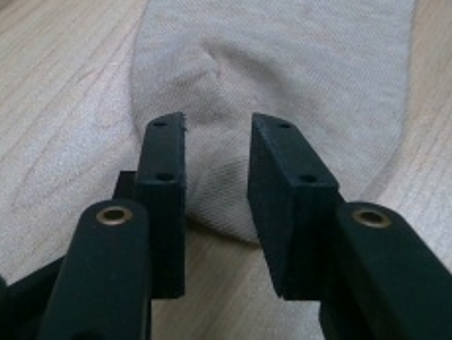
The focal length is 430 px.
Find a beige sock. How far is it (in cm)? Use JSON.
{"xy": [274, 36], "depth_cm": 12.9}
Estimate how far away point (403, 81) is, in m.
0.126
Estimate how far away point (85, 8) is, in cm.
14.0
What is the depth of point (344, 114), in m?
0.117
